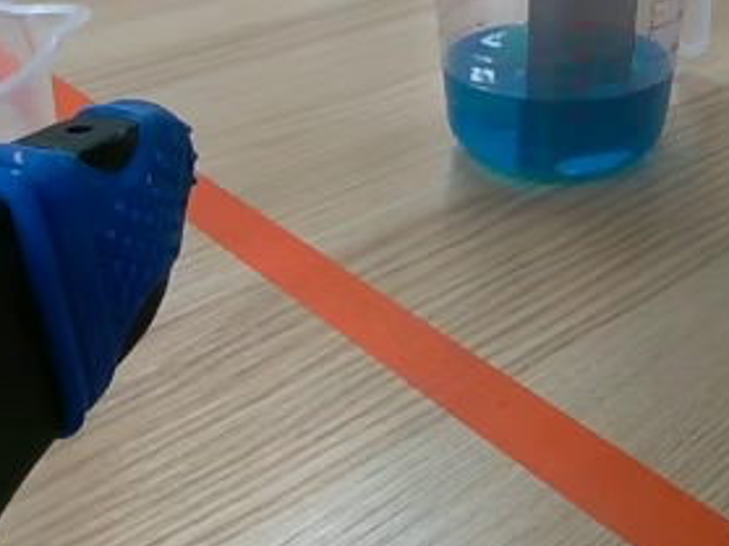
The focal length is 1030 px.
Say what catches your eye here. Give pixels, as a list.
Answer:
- beaker [565,30]

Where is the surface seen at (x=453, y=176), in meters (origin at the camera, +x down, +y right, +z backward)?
(-0.033, 0.031, -0.351)

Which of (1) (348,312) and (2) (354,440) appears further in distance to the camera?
(1) (348,312)

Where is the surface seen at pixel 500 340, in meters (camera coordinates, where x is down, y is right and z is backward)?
(0.017, 0.036, -0.269)

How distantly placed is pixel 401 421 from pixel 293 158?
0.489ft

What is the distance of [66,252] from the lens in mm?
100

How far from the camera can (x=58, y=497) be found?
0.753 feet

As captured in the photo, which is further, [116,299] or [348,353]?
[348,353]

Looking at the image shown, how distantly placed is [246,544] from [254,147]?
0.191 metres

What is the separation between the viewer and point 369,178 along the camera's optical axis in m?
0.351

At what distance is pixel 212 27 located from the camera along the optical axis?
0.497 m

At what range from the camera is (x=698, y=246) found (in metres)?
0.304

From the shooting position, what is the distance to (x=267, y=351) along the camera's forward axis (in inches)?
10.62

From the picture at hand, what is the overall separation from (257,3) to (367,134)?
17.7cm

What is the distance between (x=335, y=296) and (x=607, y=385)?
0.080 meters

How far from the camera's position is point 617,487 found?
0.221 meters

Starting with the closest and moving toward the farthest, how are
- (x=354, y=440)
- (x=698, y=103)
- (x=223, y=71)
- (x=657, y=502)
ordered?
(x=657, y=502)
(x=354, y=440)
(x=698, y=103)
(x=223, y=71)

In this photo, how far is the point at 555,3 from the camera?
11.84 inches
